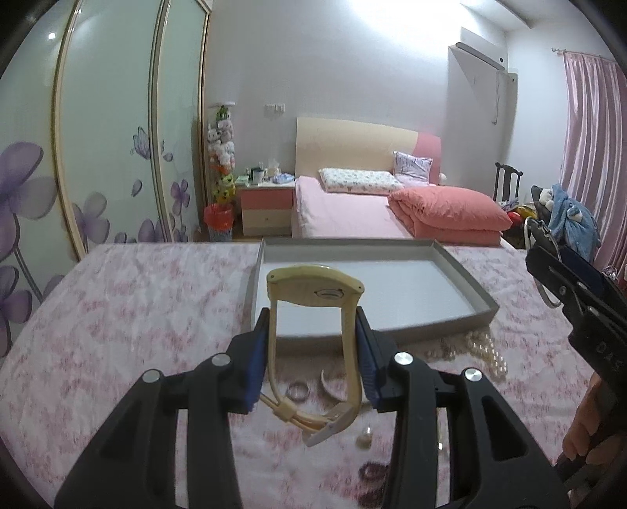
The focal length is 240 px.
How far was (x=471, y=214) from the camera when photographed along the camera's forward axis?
43.34 inches

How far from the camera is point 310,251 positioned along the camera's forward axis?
397 millimetres

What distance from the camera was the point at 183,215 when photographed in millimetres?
1652

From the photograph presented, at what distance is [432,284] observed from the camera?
1.151 feet

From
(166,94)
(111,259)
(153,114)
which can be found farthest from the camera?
(166,94)

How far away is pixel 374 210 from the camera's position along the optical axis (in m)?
1.51

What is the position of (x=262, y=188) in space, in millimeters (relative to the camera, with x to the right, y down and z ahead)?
(-398, -535, 1837)

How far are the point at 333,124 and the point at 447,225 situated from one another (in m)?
1.37

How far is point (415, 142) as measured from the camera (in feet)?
6.56

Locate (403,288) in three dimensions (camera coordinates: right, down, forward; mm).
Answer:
(136, 50, 340)

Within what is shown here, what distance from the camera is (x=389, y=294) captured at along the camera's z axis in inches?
12.95

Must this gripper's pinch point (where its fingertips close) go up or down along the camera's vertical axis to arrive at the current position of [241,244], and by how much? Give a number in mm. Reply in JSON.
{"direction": "up", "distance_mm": 55}

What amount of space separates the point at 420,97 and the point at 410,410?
2.61 metres

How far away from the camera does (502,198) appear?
6.692 ft

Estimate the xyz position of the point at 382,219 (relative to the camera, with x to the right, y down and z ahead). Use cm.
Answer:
(41.5, -21.2, 138.2)

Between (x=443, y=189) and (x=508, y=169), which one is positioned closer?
(x=443, y=189)

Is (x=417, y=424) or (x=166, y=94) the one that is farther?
(x=166, y=94)

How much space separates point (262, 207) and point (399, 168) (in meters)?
1.29

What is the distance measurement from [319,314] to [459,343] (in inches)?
7.23

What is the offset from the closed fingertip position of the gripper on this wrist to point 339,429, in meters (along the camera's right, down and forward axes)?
(0.012, 0.042, -0.045)

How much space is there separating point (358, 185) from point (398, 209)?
1.366 ft

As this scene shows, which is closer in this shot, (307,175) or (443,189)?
(443,189)

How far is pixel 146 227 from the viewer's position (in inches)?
45.53

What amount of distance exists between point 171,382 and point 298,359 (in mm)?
183

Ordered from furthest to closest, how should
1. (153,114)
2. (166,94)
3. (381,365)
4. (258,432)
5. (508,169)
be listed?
(508,169) > (166,94) > (153,114) > (258,432) > (381,365)

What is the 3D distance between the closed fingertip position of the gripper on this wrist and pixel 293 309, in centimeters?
16.8

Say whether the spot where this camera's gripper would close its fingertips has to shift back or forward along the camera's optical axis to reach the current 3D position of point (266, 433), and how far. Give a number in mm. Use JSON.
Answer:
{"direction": "forward", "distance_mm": 27}
